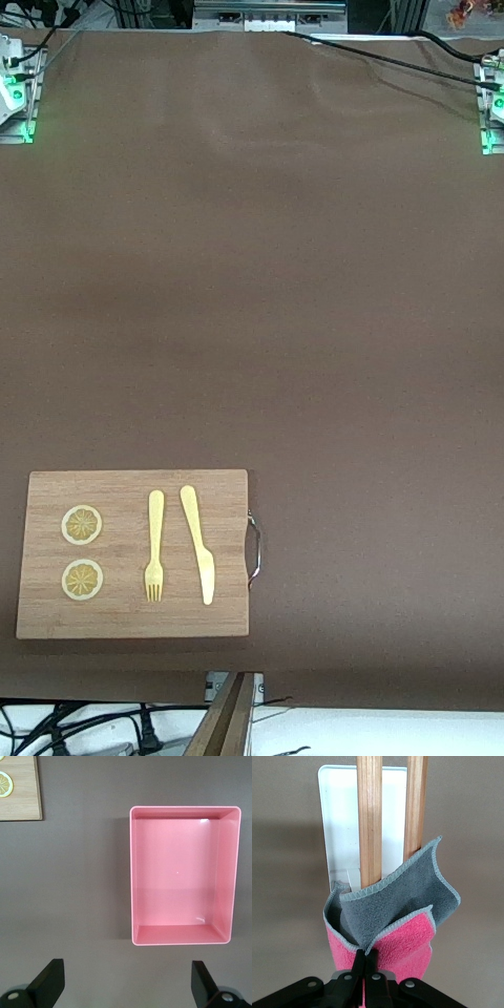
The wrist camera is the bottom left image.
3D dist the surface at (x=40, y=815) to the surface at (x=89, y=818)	12.3 cm
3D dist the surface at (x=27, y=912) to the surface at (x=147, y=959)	36.6 cm
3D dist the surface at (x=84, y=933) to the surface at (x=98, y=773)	42.7 cm
